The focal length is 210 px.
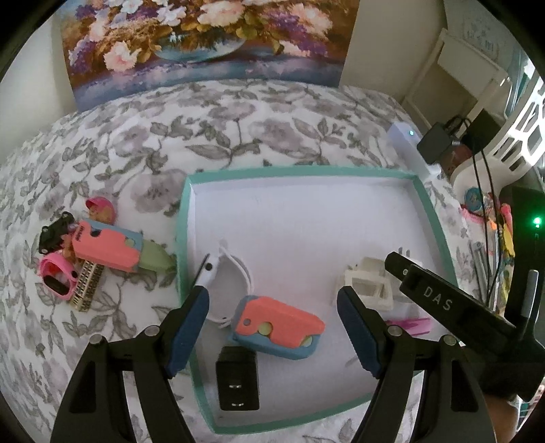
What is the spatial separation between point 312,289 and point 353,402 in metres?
0.121

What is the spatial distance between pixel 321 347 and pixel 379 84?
23.73 inches

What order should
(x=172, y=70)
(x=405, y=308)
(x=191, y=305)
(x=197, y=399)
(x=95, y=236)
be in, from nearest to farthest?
(x=191, y=305) → (x=197, y=399) → (x=95, y=236) → (x=405, y=308) → (x=172, y=70)

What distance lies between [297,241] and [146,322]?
0.546 ft

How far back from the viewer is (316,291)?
0.611ft

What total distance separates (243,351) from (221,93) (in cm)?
36.9

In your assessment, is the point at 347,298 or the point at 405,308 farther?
the point at 405,308

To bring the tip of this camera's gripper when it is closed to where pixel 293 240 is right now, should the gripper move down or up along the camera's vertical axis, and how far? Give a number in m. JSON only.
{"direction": "up", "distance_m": 0.029}

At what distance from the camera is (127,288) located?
0.166 metres

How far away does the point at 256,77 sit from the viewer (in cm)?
32.1

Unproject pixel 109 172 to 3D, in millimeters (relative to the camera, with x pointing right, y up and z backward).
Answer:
(-218, 83, -210)

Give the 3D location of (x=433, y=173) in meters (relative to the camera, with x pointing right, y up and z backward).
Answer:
(0.263, 0.098, -0.255)

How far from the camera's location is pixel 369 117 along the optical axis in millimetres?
319

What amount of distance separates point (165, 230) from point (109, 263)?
0.069 meters

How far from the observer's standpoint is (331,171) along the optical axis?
21.5 cm

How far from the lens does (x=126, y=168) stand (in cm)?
21.5

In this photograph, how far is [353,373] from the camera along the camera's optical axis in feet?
0.519

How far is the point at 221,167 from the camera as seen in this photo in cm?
22.9

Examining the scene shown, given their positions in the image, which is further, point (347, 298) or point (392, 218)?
point (392, 218)

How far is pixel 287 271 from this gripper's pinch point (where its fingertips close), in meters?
0.062

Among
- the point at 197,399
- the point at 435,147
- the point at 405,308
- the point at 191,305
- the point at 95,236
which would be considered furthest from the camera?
the point at 435,147

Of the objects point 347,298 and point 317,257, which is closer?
point 347,298

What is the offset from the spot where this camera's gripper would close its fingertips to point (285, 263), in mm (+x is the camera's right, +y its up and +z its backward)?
(13, 7, -63)

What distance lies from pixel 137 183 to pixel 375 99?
49.3cm

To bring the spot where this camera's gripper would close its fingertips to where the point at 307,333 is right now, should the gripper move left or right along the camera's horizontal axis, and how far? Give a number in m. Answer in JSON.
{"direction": "right", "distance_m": 0.028}

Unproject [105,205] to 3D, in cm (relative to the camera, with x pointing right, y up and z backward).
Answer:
(-17.5, 3.0, -16.7)

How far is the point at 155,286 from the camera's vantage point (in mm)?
172
